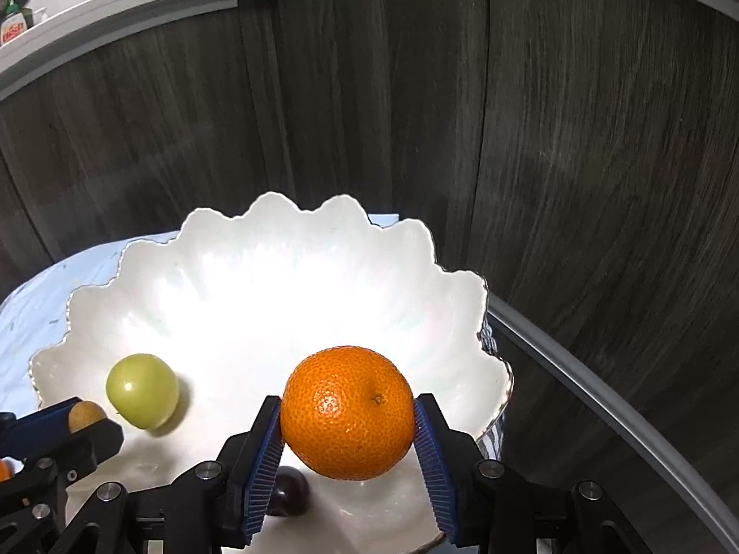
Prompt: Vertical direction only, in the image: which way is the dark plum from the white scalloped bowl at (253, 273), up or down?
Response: down

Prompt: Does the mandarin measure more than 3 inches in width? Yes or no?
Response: No.

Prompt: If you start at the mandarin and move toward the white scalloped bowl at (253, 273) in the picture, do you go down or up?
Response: up

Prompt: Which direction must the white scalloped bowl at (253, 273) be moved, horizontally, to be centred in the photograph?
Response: right

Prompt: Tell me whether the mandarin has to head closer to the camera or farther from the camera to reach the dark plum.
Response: farther

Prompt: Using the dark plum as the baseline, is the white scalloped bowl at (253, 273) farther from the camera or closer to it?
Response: farther

